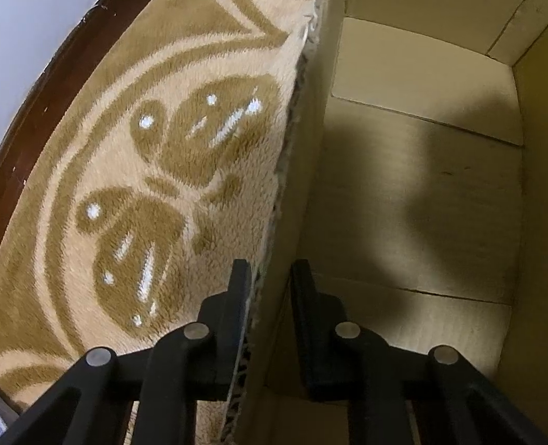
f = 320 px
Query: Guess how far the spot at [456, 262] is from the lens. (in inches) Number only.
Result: 6
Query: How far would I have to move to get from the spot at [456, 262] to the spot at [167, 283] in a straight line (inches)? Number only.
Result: 7
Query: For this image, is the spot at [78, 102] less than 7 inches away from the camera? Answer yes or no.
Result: no
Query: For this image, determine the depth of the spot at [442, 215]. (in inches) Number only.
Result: 6
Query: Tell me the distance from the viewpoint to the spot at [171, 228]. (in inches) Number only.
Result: 8
